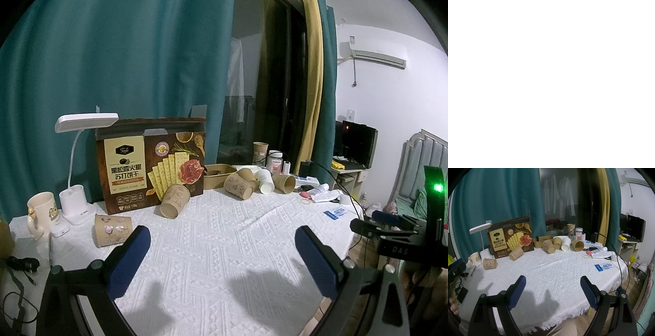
Range to the white cup at (566, 244)? (in cm) Format: JSON
=> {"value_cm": 52.3}
Depth to the blue card at (603, 267), please. (in cm) Format: JSON
=> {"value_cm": 34.7}
How far from the camera would you say the brown tray at (538, 244) is? (in cm) Format: JSON
=> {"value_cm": 60.5}
If I'm looking through this camera, how far away is the printed cup at (549, 247)? (in cm) Format: JSON
=> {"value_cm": 50.4}
the depth at the spot at (598, 217)? (in cm) Format: JSON
=> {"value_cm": 86.0}
Please compute the straight-line distance between the printed cup at (549, 247) and the spot at (519, 304). (in cm) Format: JSON
=> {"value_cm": 37.3}
Checking: how far is the brown cup at (577, 245) from my camera right now? (in cm) Format: JSON
=> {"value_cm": 53.8}
